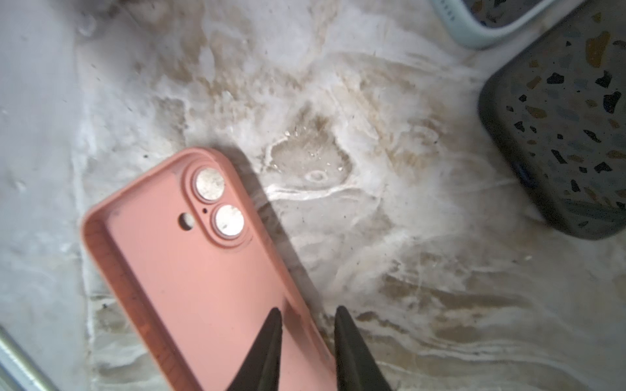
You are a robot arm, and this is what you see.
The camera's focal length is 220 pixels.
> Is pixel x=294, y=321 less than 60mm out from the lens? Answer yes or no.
No.
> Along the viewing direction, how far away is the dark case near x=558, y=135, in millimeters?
The dark case near x=558, y=135 has a depth from the camera of 80mm.
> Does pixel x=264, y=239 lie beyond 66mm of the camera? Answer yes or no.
Yes.
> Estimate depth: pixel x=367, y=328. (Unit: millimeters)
Measured from the camera, pixel x=367, y=328 is 104mm away.
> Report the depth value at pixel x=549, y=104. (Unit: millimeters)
Relative to the camera, pixel x=549, y=104 sits at a depth of 79mm.
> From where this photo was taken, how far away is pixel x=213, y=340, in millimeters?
The distance from the camera to pixel x=213, y=340 is 107mm.
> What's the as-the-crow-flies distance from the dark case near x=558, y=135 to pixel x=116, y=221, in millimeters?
The straight-line distance between the dark case near x=558, y=135 and pixel x=116, y=221 is 185mm.
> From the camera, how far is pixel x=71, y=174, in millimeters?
Pixel x=71, y=174 lies at roughly 102mm from the camera.
